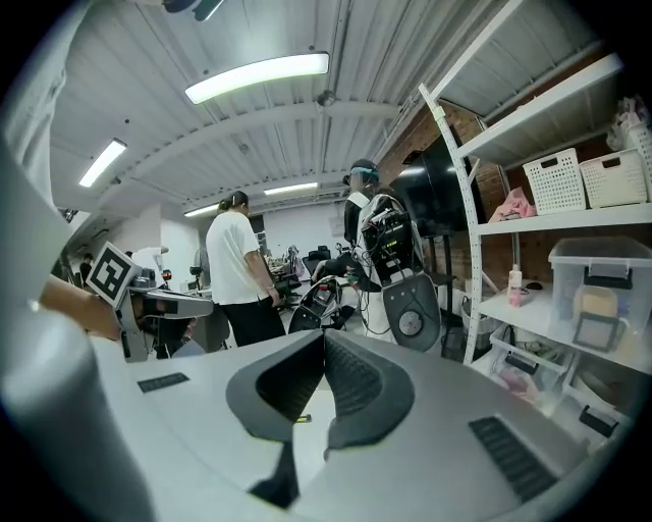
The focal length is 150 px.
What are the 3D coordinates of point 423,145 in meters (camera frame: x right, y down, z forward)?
(1.136, -1.366, 1.418)

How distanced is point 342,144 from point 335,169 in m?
0.97

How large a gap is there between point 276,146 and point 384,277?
8.989 ft

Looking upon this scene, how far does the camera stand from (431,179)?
100.4cm

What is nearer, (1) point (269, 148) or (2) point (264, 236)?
(1) point (269, 148)

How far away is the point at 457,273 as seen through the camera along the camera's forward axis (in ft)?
4.56

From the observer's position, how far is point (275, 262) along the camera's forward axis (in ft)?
14.07

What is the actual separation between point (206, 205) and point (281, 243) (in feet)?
7.97

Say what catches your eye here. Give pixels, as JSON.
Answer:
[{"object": "knife", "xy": [302, 418]}]

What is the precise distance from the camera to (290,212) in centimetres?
471.1

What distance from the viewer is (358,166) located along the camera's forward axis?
89.2 cm

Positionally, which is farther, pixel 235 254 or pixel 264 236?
pixel 264 236

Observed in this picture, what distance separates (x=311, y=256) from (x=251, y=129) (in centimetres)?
239.5

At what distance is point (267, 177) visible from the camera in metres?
3.24

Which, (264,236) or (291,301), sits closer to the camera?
(291,301)

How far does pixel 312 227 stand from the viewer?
4782mm

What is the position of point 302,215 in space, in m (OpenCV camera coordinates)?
(-0.825, -1.392, 4.734)

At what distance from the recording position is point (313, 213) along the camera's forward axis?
4.75 m
